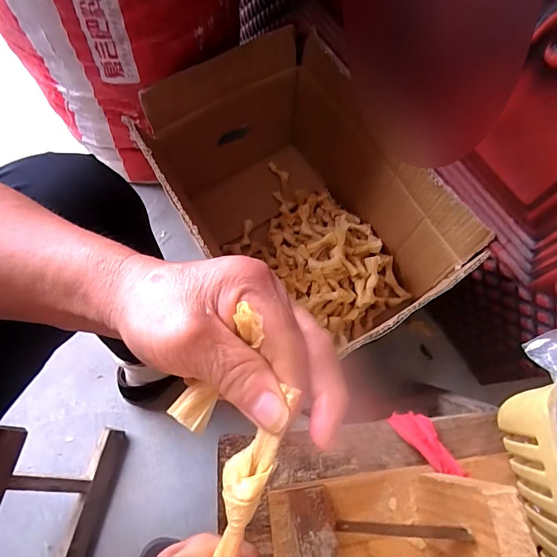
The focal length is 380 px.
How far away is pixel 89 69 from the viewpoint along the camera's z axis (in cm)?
52.4

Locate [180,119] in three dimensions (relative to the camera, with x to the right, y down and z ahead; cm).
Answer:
(-15.1, -24.4, 58.8)

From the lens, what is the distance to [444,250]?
21.77 inches

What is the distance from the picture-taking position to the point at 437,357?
684mm

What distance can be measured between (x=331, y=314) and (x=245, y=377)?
1.543ft

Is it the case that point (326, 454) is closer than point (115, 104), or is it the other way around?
point (326, 454)

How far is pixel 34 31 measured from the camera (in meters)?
0.486

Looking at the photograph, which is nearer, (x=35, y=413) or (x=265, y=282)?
(x=265, y=282)

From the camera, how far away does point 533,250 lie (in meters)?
0.445

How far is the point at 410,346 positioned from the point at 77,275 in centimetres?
60.8

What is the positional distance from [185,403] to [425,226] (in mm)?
484

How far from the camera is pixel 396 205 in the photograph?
0.606m

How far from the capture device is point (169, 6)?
0.481 m

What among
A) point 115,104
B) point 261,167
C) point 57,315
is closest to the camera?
point 57,315

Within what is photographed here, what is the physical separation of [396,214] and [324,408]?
1.662ft

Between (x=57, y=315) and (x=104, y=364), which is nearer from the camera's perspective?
(x=57, y=315)

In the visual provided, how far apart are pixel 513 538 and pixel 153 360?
0.630 ft

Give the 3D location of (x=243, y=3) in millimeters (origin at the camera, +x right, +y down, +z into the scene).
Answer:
(-68, -534, 744)

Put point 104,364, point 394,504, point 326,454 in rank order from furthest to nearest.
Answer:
1. point 104,364
2. point 326,454
3. point 394,504

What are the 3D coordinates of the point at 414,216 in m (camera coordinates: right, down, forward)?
(0.206, -0.094, 0.580)

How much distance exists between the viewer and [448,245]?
53.9 cm

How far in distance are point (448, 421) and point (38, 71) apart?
72.2 centimetres

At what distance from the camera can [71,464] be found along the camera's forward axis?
0.615 metres
